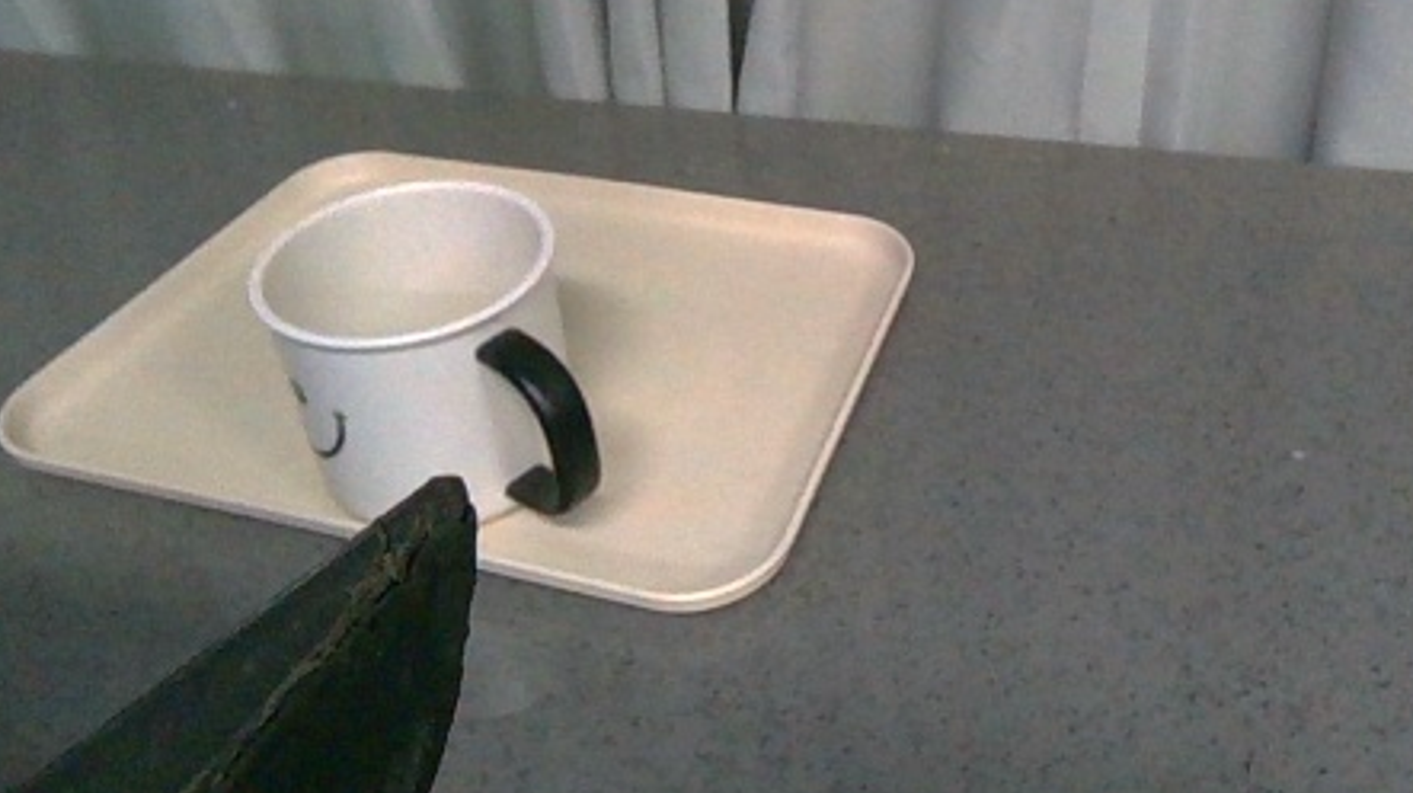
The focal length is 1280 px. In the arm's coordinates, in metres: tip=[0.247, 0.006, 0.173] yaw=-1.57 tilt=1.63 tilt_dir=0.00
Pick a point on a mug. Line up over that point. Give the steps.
Mug: pixel (404, 302)
Spot straight below the gripper: below the picture
Offset right in the picture ≈ -0.190 m
Offset up in the picture ≈ 0.320 m
Picture right, in the arm's axes = (cos(yaw), sin(yaw)) = (cos(-1.57), sin(-1.57)) = (0.001, -1.000)
Picture up, in the arm's axes = (-sin(yaw), cos(yaw)) = (1.000, 0.001)
Move = offset right × picture right + offset up × picture up = -0.190 × (0.001, -1.000) + 0.320 × (1.000, 0.001) = (0.320, 0.190) m
New position = tip + move = (0.247, 0.006) + (0.320, 0.190) = (0.567, 0.196) m
Distance to move = √(0.320² + 0.190²) = 0.372 m
Already lined up (within 0.02 m)? 0.372 ≥ 0.02, so no
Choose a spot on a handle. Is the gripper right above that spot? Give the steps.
Handle: pixel (561, 484)
Spot straight below the gripper: below the picture
Offset right in the picture ≈ -0.118 m
Offset up in the picture ≈ 0.244 m
Picture right, in the arm's axes = (cos(yaw), sin(yaw)) = (cos(-1.57), sin(-1.57)) = (0.001, -1.000)
Picture up, in the arm's axes = (-sin(yaw), cos(yaw)) = (1.000, 0.001)
Move = offset right × picture right + offset up × picture up = -0.118 × (0.001, -1.000) + 0.244 × (1.000, 0.001) = (0.244, 0.118) m
New position = tip + move = (0.247, 0.006) + (0.244, 0.118) = (0.491, 0.124) m
Distance to move = √(0.244² + 0.118²) = 0.271 m
Lined up (within 0.02 m)? 0.271 ≥ 0.02, so no
